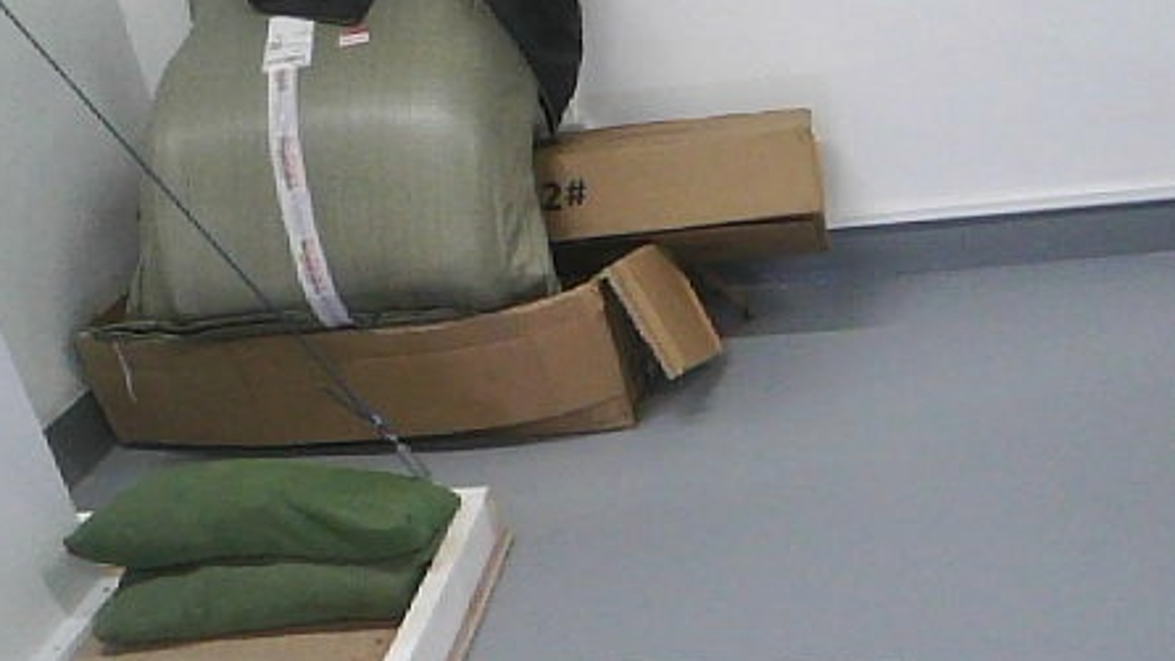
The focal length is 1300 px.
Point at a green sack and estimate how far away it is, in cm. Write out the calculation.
Position in the image: (254, 506)
Edges: (90, 516), (456, 506)
Size in the image = sqrt((456 - 90)^2 + (516 - 506)^2) = 366 px
True size ≈ 46.4 cm
Depth = focal length * true size / size in the image = 1300 * 46.4 / 366 = 164.8 cm
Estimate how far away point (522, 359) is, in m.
2.009
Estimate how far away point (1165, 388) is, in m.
2.017
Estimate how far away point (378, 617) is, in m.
1.669
